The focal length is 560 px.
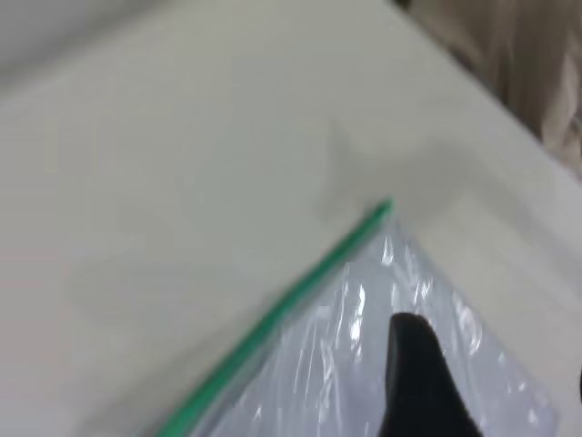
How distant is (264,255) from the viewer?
423mm

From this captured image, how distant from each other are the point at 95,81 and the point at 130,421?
24.9cm

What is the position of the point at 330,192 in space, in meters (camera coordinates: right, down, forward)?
(0.028, -0.027, 0.466)

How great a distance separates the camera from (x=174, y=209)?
405 mm

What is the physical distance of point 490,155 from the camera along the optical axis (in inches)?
21.55

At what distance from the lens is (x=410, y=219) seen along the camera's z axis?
1.567ft

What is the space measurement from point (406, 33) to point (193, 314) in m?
0.388

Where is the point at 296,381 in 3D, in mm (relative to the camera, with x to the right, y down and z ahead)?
(-1, 105, 375)

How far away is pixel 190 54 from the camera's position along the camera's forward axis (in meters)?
0.474

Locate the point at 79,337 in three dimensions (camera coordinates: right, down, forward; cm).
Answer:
(-12.5, 6.4, 32.2)

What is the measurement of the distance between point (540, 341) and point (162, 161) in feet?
1.113

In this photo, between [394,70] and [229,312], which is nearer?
[229,312]

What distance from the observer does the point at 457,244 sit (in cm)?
48.7

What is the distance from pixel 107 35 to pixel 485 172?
355mm

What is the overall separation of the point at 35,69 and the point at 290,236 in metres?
0.218

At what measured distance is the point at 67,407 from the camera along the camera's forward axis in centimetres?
29.5

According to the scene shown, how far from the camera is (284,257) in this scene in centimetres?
42.8

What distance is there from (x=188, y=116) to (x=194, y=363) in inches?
7.91

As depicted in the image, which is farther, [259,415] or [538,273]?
[538,273]

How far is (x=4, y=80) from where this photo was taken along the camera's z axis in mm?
374

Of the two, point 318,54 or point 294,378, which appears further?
point 318,54
